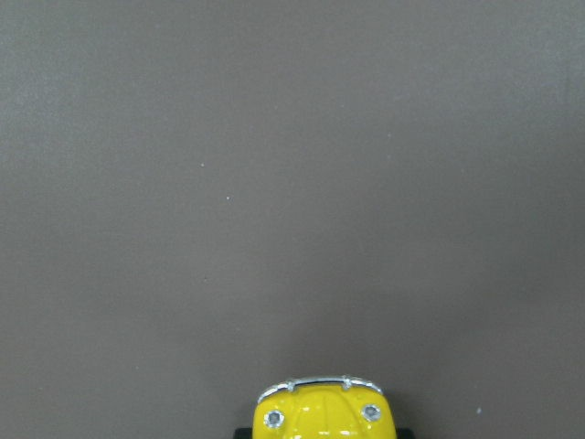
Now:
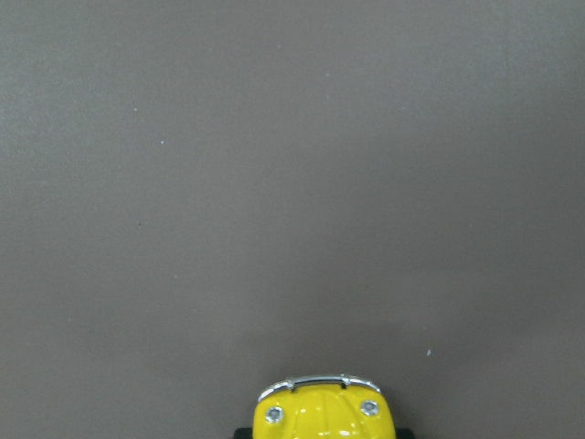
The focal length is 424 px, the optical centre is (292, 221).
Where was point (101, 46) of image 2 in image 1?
[168, 97]
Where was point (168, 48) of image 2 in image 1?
[234, 101]
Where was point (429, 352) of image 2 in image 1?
[477, 409]
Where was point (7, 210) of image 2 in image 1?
[76, 258]
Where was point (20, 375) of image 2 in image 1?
[88, 417]
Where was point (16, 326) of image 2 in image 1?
[84, 371]
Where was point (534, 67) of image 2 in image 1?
out of view
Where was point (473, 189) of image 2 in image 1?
[527, 252]
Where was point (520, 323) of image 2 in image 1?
[565, 383]
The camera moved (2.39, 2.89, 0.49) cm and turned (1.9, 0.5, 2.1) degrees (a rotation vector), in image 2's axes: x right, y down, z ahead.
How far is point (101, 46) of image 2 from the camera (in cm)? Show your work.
Match in image 1: (168, 97)
Lens distortion: small
Without the rotation = (168, 97) rotated by (-1.9, -0.5, -2.1) degrees = (161, 116)
Disparity in y = 116 − 46 = 70 px
Pixels from centre = 116 − 221 = -105 px
Depth = (focal length × move down − pixels from centre × move ahead) / disparity = (424 × 2.89 − (-105) × 0.49) / 70 = (1225.36 − (-51.45)) / 70 = 1276.81 / 70 = 18.2 cm
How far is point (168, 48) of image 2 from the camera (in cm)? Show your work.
Match in image 1: (234, 101)
Lens distortion: small
Without the rotation = (234, 101) rotated by (-1.9, -0.5, -2.1) degrees = (227, 118)
Disparity in y = 118 − 48 = 70 px
Pixels from centre = 118 − 221 = -103 px
Depth = (focal length × move down − pixels from centre × move ahead) / disparity = (424 × 2.89 − (-103) × 0.49) / 70 = (1225.36 − (-50.47)) / 70 = 1275.83 / 70 = 18.2 cm
